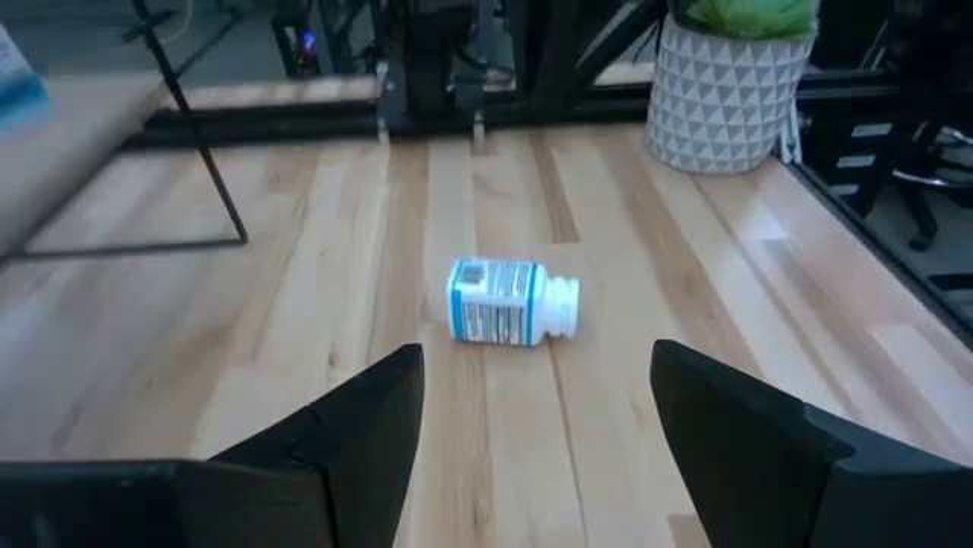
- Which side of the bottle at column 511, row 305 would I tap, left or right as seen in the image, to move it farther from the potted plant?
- right
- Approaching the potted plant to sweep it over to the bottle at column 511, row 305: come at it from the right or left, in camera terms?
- right
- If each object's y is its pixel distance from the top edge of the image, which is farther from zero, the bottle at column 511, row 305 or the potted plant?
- the bottle
